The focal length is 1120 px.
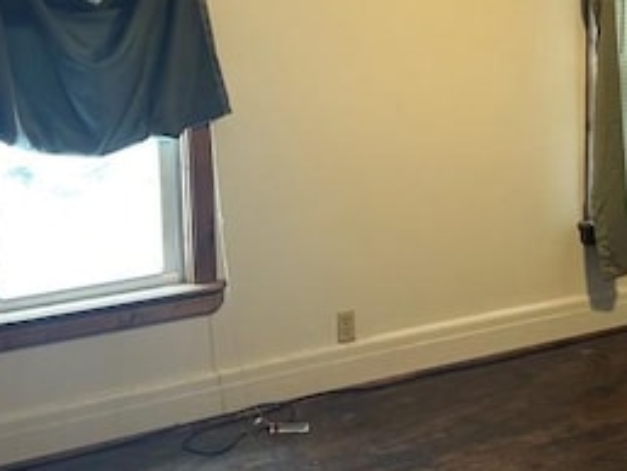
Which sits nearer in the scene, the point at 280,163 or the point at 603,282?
the point at 280,163

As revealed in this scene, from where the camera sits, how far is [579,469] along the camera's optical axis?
366 centimetres

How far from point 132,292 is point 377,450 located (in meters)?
1.00

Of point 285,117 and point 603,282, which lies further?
point 603,282

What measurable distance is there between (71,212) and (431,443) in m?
1.45

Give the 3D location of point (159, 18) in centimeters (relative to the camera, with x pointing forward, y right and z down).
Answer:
(368, -51, -72)

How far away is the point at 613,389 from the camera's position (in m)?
4.27

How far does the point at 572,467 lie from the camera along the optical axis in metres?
3.67

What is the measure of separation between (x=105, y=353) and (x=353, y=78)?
4.28ft

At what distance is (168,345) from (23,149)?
0.87 meters

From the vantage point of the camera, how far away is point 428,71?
424 centimetres

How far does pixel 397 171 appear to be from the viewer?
427cm

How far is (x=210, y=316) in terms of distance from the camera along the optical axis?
406 centimetres

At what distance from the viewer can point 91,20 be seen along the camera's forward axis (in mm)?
3608

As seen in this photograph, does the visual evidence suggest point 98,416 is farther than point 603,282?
No

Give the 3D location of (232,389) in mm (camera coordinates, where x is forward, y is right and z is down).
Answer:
(4134, -286, 546)

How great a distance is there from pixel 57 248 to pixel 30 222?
130 mm

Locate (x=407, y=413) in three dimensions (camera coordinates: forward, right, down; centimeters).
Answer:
(413, 34, 64)

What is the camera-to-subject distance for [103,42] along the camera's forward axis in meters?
3.63

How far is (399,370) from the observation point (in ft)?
14.5

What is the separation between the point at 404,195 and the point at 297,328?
0.65 m
